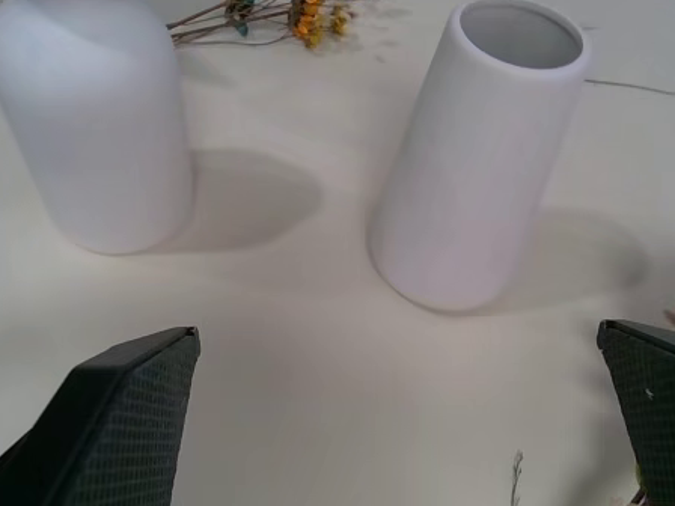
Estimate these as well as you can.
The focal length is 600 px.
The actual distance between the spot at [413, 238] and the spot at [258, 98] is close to 0.169 metres.
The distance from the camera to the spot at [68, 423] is 0.066 metres.
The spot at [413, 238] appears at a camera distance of 0.305 metres.
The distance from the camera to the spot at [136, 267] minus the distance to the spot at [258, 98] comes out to -0.089 metres.
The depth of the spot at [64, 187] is 0.292 metres.
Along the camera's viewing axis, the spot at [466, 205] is 0.275 metres out.
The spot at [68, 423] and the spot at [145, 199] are 0.250 metres apart.
